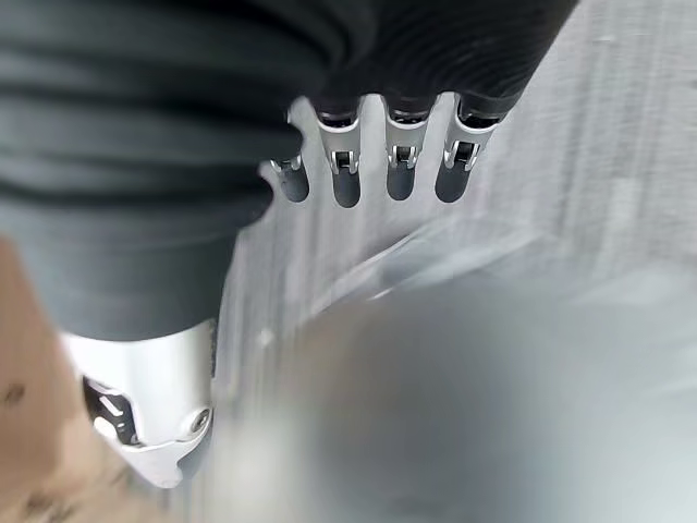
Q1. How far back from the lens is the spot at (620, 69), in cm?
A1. 52.5

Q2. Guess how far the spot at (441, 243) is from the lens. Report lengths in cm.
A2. 60.5

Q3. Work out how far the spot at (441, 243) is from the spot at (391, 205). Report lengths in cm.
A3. 11.1

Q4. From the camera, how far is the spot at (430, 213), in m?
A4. 0.604

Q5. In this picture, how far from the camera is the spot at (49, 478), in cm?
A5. 71.2

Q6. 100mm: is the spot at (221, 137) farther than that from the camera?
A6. No

